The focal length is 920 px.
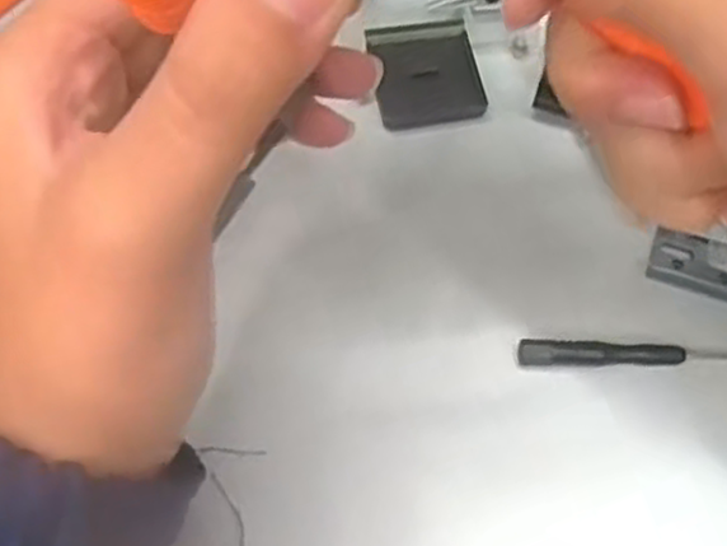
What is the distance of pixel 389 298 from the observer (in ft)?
0.971

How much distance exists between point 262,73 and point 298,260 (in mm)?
160

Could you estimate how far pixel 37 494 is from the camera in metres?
0.171

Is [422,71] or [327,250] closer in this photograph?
[327,250]

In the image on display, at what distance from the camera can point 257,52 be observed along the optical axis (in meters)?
0.140

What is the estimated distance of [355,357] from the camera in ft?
0.941

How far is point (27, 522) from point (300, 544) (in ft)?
0.335

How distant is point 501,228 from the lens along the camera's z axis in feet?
1.006

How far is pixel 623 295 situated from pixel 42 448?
18.9 cm

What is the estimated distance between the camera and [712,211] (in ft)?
0.696

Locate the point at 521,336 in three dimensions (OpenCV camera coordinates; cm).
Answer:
(5.0, 2.0, 28.7)

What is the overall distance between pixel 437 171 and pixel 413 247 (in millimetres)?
31

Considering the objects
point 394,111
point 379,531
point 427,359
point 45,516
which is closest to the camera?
point 45,516

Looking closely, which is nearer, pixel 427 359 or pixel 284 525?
pixel 284 525

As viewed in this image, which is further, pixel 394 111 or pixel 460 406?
pixel 394 111

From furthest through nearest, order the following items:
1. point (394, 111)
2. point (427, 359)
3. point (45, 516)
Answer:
point (394, 111) > point (427, 359) > point (45, 516)

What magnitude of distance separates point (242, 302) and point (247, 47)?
0.161 m

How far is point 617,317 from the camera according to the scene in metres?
0.291

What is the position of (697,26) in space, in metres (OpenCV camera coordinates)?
(0.064, -0.047, 0.174)

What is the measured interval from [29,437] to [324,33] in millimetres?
92

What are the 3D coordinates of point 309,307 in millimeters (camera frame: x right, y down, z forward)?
(-17, 11, 294)

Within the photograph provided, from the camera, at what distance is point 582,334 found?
287 millimetres

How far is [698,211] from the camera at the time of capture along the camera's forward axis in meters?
0.213
